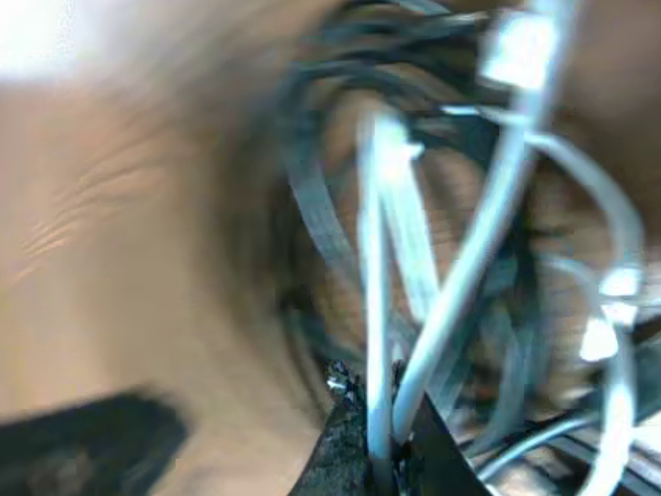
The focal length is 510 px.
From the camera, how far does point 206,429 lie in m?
0.311

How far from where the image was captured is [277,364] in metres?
0.237

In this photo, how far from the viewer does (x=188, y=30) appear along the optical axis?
24.7 cm

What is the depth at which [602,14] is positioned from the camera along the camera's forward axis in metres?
0.109

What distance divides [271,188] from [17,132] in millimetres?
450

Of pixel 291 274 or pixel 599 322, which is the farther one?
pixel 291 274

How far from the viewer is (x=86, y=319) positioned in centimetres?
46.3

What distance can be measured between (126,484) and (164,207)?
186 mm

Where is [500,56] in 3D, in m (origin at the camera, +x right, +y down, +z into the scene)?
(0.044, -0.050, 0.127)

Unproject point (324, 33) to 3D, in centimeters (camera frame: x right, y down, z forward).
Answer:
(-0.2, -7.5, 17.6)

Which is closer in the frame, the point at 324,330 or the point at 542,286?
the point at 542,286

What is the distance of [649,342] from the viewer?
0.365 feet

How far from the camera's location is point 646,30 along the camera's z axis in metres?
0.102

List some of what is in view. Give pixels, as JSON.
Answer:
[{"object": "white cable", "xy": [378, 274]}]

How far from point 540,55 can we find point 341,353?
0.128 m

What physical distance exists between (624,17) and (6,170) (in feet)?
2.197

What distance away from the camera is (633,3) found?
0.103 metres
